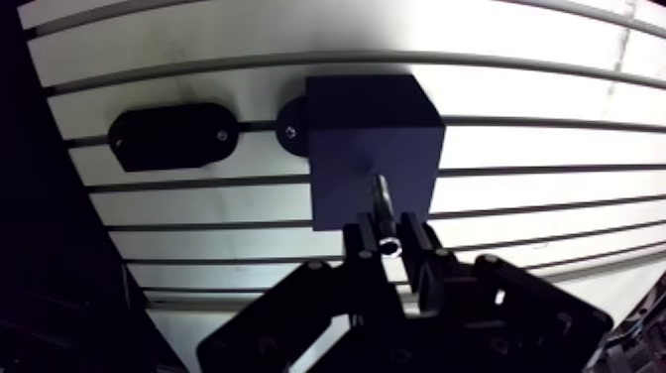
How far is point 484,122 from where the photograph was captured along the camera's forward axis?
10.89 inches

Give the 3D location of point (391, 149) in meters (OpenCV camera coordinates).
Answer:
(0.040, -0.022, 0.203)

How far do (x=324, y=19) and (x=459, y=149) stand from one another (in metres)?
0.148

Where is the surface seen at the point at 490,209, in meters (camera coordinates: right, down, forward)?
(0.163, 0.018, 0.336)

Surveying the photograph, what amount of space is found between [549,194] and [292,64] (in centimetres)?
27.3

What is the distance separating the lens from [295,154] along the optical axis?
0.274 meters

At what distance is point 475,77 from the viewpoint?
248mm

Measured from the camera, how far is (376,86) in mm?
233

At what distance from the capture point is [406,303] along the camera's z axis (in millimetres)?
413

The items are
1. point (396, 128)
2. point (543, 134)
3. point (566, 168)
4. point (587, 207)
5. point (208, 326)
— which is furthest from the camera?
point (208, 326)

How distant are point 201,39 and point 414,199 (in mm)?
170

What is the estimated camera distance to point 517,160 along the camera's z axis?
298 millimetres

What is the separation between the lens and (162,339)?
45.4cm

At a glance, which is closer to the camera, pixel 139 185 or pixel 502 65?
pixel 502 65

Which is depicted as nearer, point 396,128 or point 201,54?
point 396,128

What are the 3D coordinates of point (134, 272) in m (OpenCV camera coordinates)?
(-0.203, 0.090, 0.377)

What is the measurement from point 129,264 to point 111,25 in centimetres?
25.5

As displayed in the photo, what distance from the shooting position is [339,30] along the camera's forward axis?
22.6 centimetres

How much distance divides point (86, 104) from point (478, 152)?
313 millimetres

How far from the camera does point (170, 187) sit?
306 millimetres

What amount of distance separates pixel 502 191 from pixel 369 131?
0.629ft

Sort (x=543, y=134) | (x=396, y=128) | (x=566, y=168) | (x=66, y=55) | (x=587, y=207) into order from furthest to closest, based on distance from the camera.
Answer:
(x=587, y=207) → (x=566, y=168) → (x=543, y=134) → (x=66, y=55) → (x=396, y=128)

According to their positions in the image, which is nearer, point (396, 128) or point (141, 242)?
point (396, 128)
